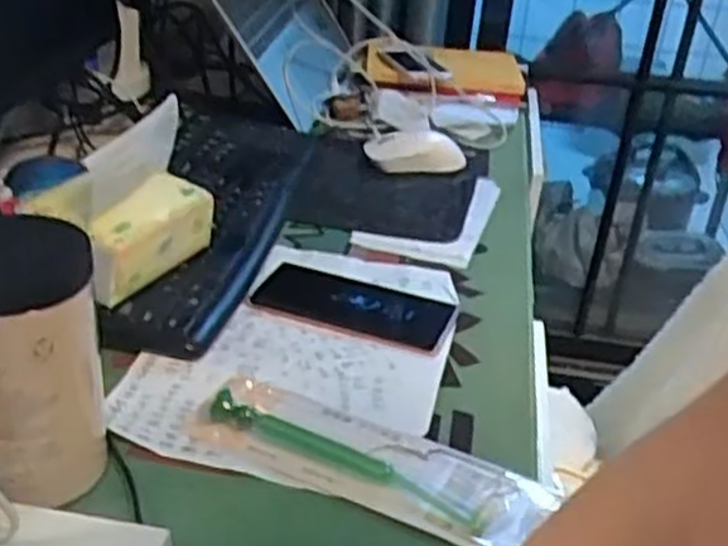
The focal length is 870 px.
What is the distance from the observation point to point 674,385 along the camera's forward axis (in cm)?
77.1

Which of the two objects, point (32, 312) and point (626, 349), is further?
point (626, 349)

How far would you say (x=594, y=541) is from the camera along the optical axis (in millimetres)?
275

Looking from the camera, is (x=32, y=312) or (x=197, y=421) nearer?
(x=32, y=312)

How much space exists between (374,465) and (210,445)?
0.342 feet

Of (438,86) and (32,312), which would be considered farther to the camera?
(438,86)

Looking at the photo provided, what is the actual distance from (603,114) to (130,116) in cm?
108.1

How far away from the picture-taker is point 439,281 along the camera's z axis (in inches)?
29.61

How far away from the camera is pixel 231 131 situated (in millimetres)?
958

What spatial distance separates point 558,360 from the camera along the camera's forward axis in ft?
6.196

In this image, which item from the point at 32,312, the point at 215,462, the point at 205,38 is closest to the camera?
the point at 32,312

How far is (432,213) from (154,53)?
51.0 centimetres

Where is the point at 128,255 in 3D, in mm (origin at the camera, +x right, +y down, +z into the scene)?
(-167, -13, 612)

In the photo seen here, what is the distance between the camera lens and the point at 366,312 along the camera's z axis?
0.692 metres

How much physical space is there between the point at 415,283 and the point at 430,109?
450 mm

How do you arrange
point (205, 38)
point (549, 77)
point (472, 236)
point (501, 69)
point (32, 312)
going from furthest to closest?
point (549, 77) > point (501, 69) > point (205, 38) > point (472, 236) > point (32, 312)

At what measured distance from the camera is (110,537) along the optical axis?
43.6 cm

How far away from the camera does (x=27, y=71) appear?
0.941 m

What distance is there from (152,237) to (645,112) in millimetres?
1281

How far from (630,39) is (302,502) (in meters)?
1.489

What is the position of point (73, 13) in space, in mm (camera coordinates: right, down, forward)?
(-319, -286, 956)

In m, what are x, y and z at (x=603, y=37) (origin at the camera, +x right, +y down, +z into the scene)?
(0.461, -0.454, 1.723)

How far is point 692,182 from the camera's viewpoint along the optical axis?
7.337ft
